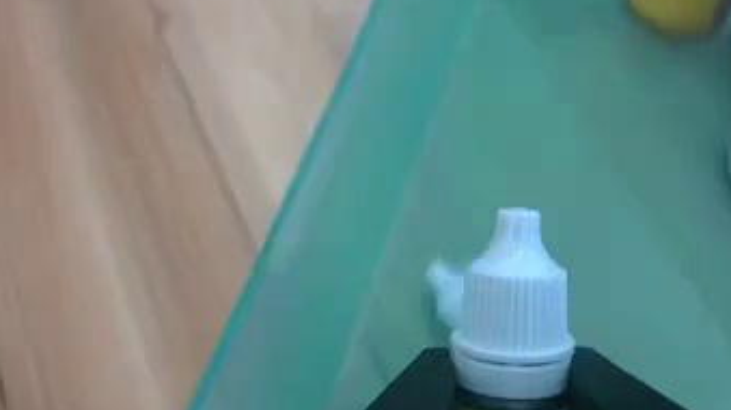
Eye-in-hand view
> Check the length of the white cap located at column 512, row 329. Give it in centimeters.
2.2
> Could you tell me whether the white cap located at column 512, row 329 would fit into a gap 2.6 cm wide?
Yep
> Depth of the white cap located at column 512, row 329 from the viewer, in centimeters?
9.5
